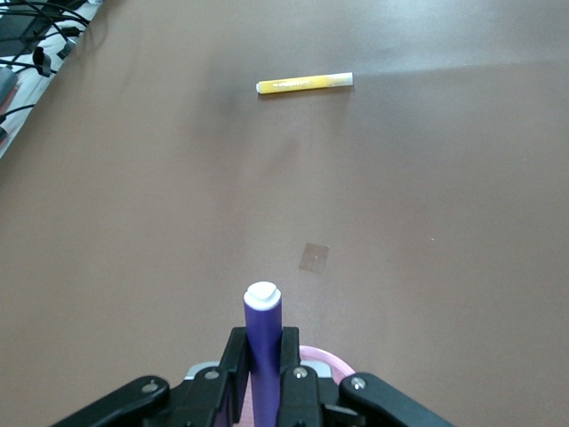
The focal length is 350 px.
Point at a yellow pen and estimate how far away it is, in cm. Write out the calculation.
Position in the image: (329, 80)
Edges: (256, 88), (352, 78)
Span in pixels = sqrt((352 - 256)**2 + (88 - 78)**2) = 97 px
Actual span ~ 13.2 cm
Distance from the camera = focal length * actual span / span in pixels = 350 * 13.2 / 97 = 47.6 cm
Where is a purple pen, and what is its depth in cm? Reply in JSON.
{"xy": [263, 307], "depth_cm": 14.1}
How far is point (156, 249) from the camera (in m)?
0.37
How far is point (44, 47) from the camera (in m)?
0.65
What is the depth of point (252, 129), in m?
0.45
